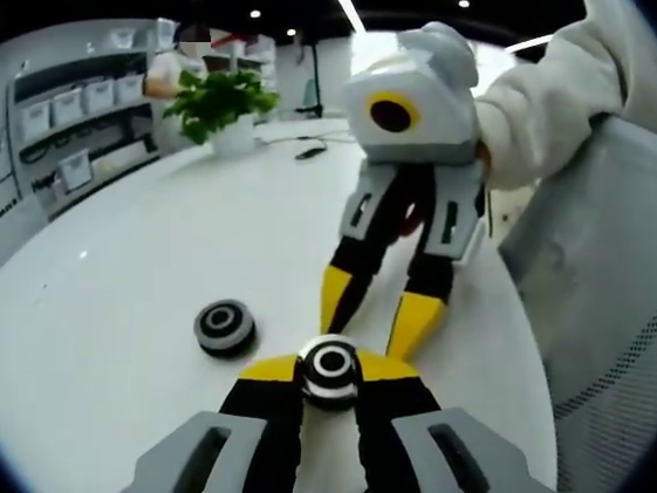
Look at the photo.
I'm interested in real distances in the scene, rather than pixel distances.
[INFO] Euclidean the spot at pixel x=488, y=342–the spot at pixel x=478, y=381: 0.034 metres
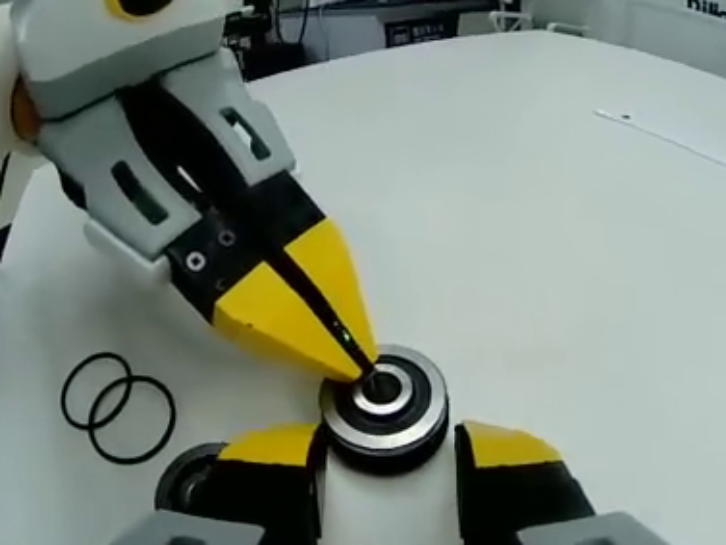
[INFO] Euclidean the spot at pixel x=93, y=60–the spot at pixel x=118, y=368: 0.142 metres
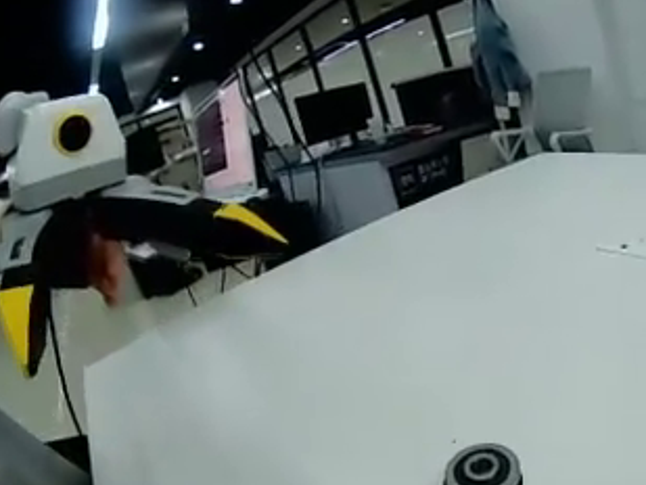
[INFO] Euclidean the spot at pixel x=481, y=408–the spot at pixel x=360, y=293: 0.271 metres
